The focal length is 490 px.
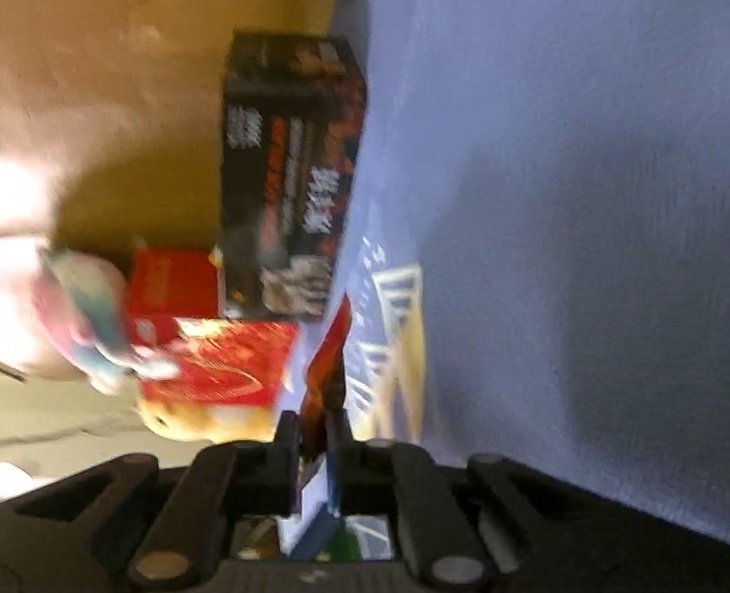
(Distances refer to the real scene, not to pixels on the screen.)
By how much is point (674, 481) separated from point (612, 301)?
0.04 m

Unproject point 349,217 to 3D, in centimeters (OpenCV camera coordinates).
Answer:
(-1.0, -5.3, 33.5)

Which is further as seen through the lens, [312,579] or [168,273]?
[168,273]

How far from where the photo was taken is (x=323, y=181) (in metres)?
0.33

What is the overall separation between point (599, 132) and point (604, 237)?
23 mm

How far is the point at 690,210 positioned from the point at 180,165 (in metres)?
0.54

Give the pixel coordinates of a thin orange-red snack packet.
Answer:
[326, 369]

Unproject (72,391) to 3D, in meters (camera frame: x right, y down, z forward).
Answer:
(-0.558, 0.184, 0.828)

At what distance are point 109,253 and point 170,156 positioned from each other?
0.583 ft

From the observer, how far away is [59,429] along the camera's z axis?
857mm

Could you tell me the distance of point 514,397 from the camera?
13.8 centimetres

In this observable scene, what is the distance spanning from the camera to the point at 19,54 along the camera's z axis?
1.175 feet

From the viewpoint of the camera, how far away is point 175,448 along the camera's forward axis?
0.90 metres

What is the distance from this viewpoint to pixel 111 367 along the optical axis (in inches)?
21.41

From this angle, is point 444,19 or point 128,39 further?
point 128,39

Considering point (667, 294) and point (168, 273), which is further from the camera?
point (168, 273)

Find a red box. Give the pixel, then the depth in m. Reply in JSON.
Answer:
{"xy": [223, 369], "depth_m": 0.616}

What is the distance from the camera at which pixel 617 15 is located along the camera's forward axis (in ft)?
0.27

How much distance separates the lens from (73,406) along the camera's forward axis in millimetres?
868
